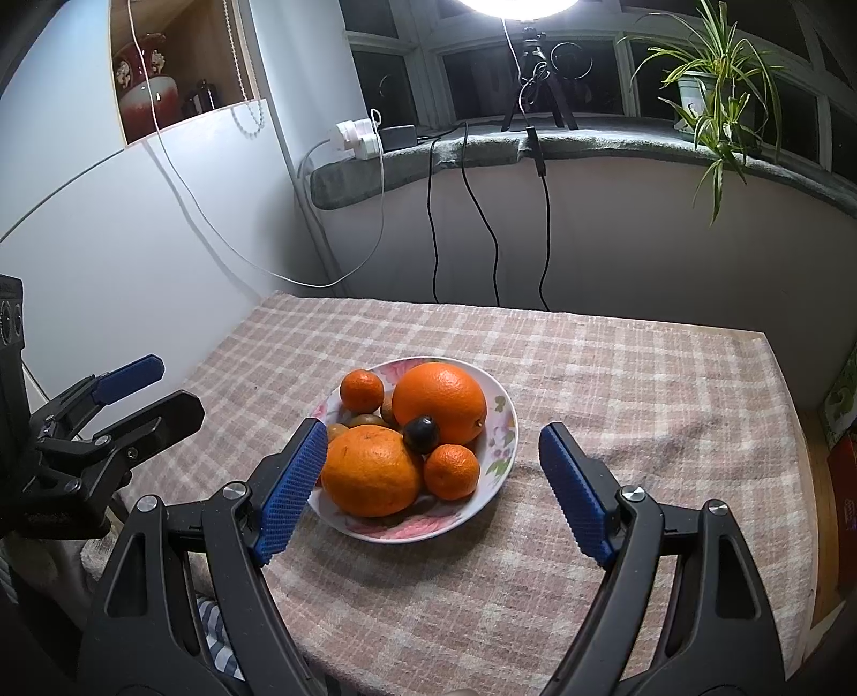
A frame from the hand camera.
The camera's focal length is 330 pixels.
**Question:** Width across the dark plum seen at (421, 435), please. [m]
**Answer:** Best guess: 0.025 m.

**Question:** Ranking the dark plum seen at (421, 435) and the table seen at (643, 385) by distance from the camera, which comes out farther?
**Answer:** That's the table.

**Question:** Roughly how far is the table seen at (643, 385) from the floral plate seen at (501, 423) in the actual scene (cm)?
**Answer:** Roughly 15.0 cm.

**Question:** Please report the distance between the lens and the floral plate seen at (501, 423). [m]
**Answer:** It's about 0.244 m away.

